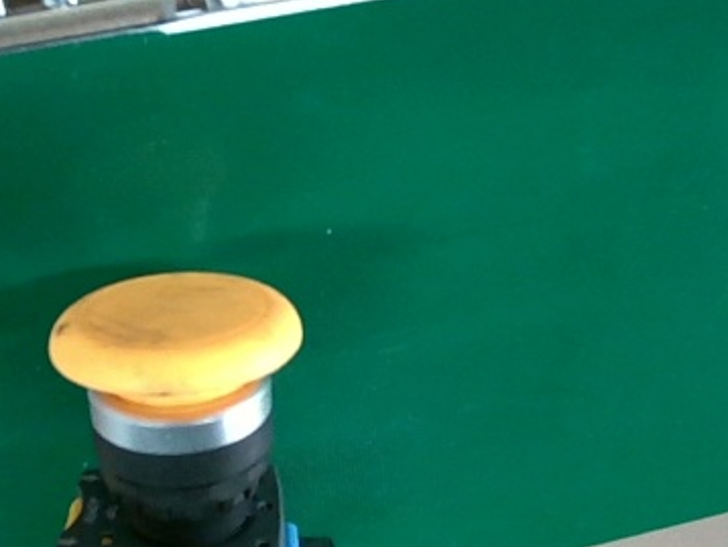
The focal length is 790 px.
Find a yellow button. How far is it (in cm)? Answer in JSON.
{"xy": [167, 338], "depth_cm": 11.6}
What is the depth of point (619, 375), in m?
0.19
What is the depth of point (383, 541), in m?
0.20
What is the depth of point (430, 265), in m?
0.17
